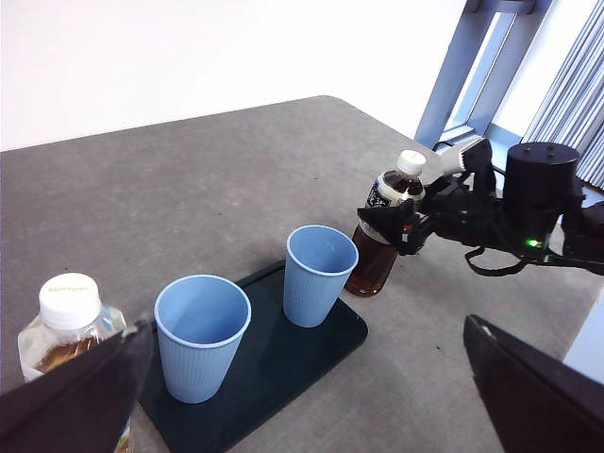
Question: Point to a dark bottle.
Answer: (x=377, y=260)

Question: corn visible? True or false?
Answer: False.

